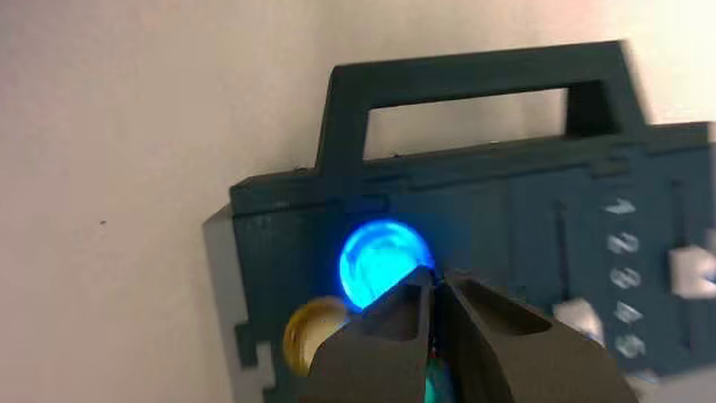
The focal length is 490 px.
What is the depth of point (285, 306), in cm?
17.0
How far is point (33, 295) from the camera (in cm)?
23.0
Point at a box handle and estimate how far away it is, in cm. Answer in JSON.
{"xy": [469, 74], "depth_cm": 17.8}
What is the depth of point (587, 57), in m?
0.189
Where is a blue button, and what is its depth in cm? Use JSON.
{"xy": [383, 261], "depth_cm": 16.9}
